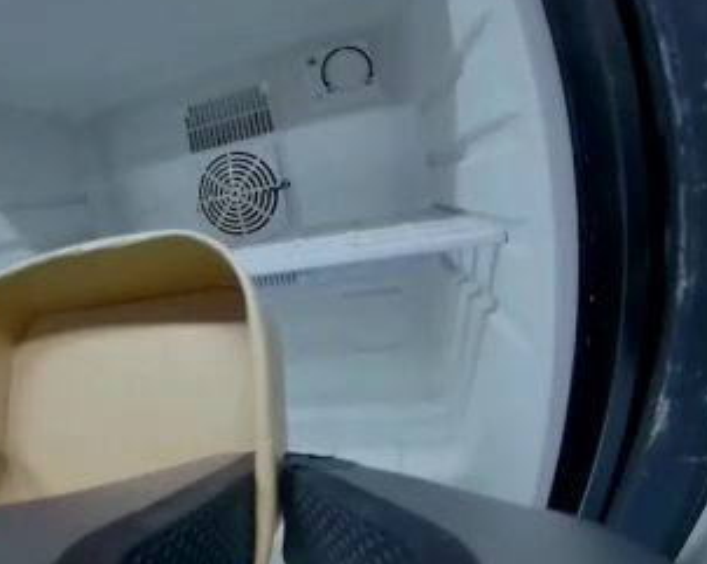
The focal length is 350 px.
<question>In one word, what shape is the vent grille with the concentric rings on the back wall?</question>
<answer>Round</answer>
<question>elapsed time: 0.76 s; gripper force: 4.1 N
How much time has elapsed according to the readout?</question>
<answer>The elapsed time is 0.76 s.</answer>
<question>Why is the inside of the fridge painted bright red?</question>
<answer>It's white, not red.</answer>
<question>Please tell me the depth of the container @ (111, 380) as seen from the camera. A rough figure will do. Reply in plain English.</question>
<answer>I'd say 124 millimeters.</answer>
<question>What depth would a depth sensor at the camera report for the surface at (490, 155)? A rough figure will do. Reply in plain English.</question>
<answer>It's about 157 millimeters away.</answer>
<question>Report the depth value at the surface at (406, 480). A rough figure will do. Reply in plain English.</question>
<answer>It's 85 millimeters away.</answer>
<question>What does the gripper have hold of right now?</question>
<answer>It is gripping the edge of an empty, cream-coloured open container.</answer>
